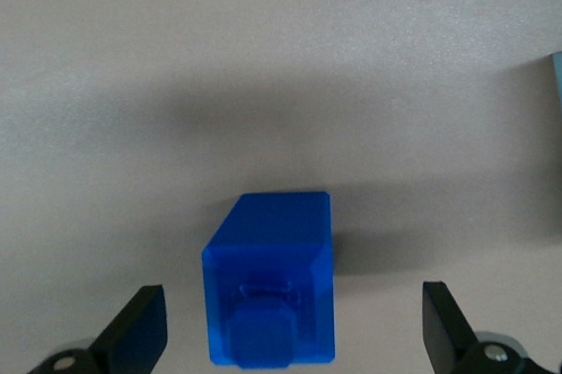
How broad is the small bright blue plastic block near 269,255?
1.8in
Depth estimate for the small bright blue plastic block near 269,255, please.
6.0in
